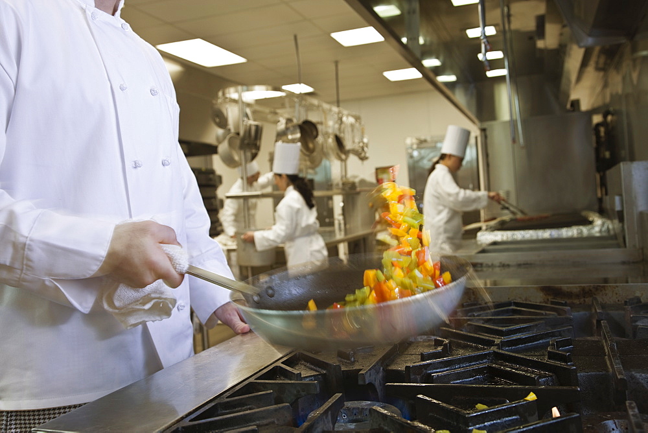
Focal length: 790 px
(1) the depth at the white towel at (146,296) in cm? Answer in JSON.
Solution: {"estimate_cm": 118.1}
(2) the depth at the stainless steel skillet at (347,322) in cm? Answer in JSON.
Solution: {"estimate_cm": 109.4}
